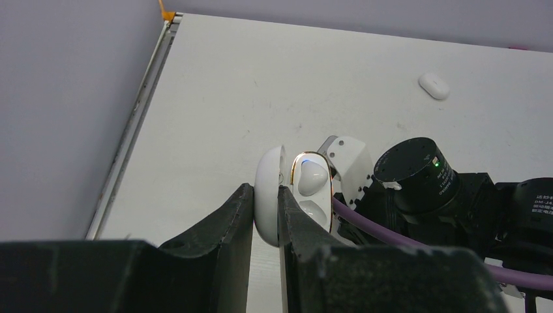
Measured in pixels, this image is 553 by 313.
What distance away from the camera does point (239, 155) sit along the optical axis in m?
0.496

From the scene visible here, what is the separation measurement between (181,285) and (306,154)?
11.8 cm

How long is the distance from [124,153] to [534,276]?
0.547 meters

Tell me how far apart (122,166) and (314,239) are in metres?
0.494

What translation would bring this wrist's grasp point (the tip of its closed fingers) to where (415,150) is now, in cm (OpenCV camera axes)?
(12.7, -2.5, 9.4)

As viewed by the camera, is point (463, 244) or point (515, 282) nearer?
point (515, 282)

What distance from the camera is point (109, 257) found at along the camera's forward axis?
33mm

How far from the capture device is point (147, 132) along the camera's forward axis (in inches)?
20.07

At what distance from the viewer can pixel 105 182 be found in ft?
1.608

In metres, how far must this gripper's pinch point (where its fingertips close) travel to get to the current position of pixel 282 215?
0.049

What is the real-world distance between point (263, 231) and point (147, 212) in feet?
1.212

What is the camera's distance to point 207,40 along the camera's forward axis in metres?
0.622

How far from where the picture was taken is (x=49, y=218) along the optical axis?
1.250ft

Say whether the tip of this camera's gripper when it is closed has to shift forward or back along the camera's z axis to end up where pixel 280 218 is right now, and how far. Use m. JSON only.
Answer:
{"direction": "back", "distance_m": 0.048}

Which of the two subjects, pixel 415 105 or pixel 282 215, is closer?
pixel 282 215

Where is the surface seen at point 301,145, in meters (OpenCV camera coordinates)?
(0.048, -0.027, 0.511)

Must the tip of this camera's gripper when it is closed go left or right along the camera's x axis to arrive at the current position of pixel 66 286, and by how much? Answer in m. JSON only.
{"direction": "left", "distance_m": 0.018}

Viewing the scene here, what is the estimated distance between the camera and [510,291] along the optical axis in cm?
20.2

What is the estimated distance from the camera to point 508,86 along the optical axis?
0.601m

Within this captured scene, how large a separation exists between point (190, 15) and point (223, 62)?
0.170 metres

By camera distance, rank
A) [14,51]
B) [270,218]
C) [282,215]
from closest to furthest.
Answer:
[282,215] → [270,218] → [14,51]

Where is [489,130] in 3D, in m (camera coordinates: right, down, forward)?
(0.420, -0.058, 0.546)

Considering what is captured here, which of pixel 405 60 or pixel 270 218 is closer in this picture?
pixel 270 218

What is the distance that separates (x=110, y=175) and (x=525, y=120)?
0.802 meters

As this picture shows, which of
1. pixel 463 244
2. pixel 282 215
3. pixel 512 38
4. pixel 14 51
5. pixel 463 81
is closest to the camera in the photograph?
pixel 282 215

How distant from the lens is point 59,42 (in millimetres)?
375

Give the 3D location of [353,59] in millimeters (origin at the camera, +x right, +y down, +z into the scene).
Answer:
(171, -221, 614)
